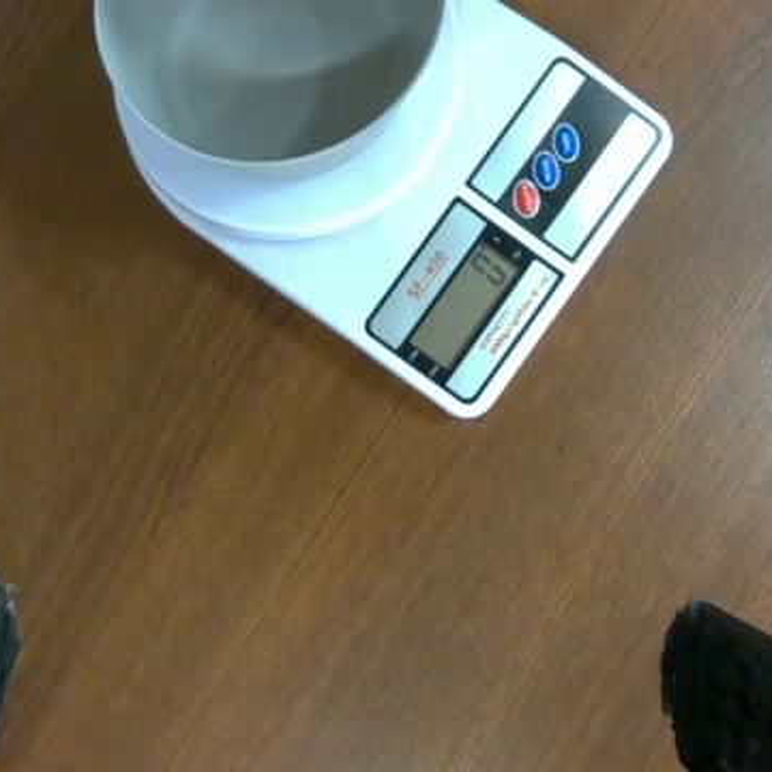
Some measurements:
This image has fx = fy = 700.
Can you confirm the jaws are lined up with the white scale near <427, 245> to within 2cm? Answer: no
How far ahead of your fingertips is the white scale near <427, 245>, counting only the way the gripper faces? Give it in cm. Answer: 21.3
